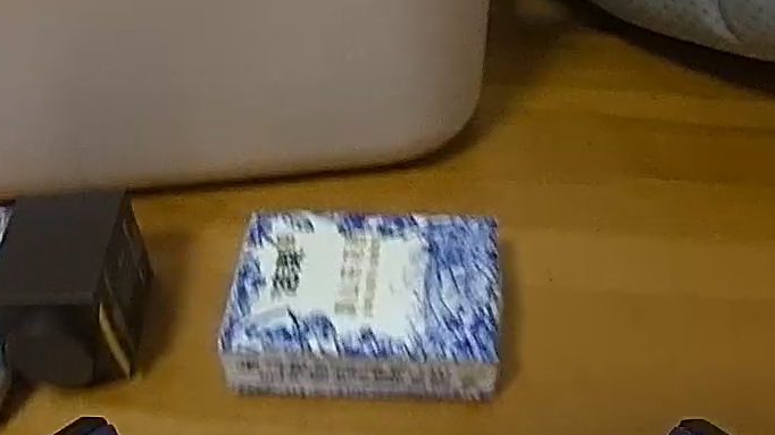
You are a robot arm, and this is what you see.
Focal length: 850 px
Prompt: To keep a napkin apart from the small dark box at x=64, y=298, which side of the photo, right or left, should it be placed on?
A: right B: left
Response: A

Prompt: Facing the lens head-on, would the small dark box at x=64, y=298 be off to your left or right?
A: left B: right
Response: B

